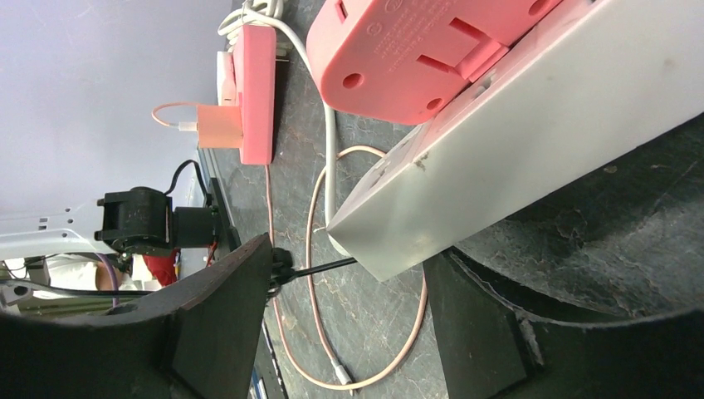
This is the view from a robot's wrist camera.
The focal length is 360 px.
Input: To get the white power strip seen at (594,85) farther from the gripper, should someone slide it right or left in the camera image?
Output: right
Input: From the camera's viewpoint, should the pink adapter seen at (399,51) be moved right or left to close the sideways gap to the white power strip?
Output: right
